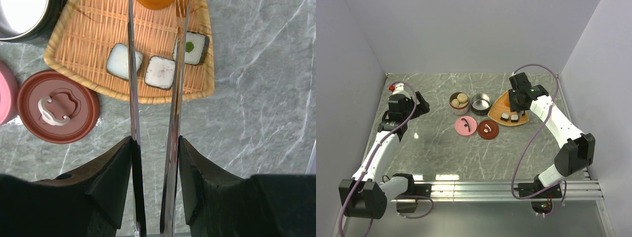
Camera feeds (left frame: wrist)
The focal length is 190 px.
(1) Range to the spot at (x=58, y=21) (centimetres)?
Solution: Around 23.7 cm.
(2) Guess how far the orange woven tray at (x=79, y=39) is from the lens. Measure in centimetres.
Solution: Around 25.8 cm.
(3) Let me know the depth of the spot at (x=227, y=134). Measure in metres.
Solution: Around 0.352 m.
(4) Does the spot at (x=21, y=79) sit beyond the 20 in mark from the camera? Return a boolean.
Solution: False
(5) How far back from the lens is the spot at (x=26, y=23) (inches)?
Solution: Around 10.2 in.
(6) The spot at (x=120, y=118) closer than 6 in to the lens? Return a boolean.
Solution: False
